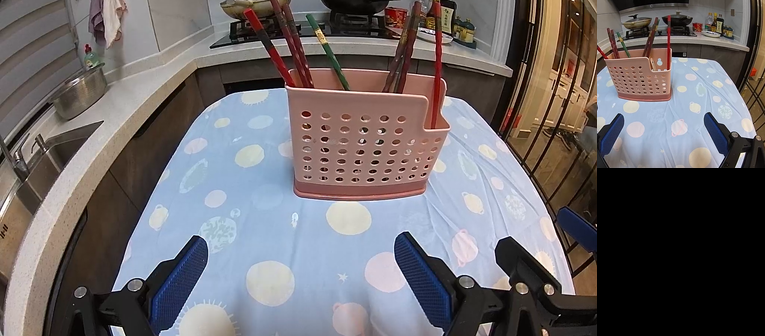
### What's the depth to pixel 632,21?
28.9 in

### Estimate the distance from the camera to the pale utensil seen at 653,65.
10.8 in

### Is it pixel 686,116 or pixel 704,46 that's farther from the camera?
pixel 704,46

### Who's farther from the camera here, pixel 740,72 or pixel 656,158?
pixel 740,72

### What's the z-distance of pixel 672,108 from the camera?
10.8 in

